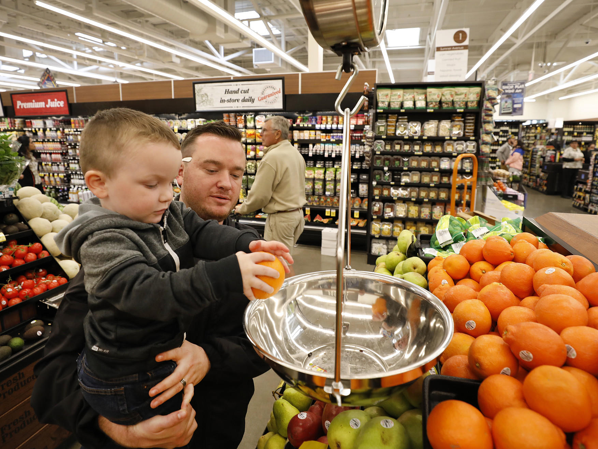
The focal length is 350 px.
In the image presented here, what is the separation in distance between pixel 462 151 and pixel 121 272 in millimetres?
5116

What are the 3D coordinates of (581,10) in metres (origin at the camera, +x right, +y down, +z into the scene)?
(8.42, -6.39, 10.29)

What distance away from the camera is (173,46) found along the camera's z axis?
41.2 ft

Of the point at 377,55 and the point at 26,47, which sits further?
the point at 377,55

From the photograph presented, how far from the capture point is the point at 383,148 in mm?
5198

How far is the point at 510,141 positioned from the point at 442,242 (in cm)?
932

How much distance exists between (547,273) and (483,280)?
246 mm

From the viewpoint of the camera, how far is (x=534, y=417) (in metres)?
0.61

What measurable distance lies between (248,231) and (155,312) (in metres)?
0.53

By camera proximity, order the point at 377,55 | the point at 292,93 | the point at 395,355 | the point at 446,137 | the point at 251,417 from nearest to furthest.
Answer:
the point at 395,355, the point at 251,417, the point at 446,137, the point at 292,93, the point at 377,55

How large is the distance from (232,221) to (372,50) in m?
15.1

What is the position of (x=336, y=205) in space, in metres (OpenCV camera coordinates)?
(0.67, -0.35, 6.24)

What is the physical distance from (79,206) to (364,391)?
2.88 ft

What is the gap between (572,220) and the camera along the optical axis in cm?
167

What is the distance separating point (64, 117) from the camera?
808 cm

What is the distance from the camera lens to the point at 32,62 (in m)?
12.1

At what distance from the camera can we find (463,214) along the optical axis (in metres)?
2.78

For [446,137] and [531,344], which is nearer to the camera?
[531,344]

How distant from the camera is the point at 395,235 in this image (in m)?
5.43

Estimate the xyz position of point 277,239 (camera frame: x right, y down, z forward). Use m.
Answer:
(-0.26, 0.18, 4.26)

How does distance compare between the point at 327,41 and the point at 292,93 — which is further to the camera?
the point at 292,93

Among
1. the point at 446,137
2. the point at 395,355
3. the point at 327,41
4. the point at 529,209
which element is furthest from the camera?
the point at 529,209

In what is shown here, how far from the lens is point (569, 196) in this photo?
12.8 metres
